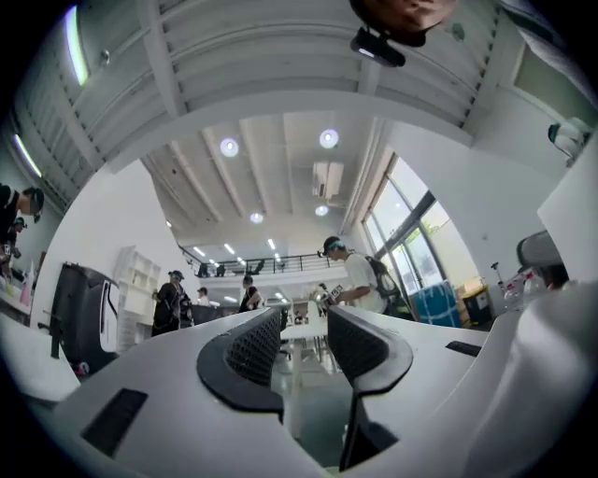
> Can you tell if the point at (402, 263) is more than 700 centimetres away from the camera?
No
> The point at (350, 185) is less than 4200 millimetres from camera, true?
No
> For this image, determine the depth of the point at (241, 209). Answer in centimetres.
Approximately 688.6 centimetres.
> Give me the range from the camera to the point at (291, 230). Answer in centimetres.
738.4 centimetres from the camera.
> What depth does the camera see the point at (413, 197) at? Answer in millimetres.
Depth: 3231 millimetres.
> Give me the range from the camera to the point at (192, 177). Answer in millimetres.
Depth: 4706 millimetres.
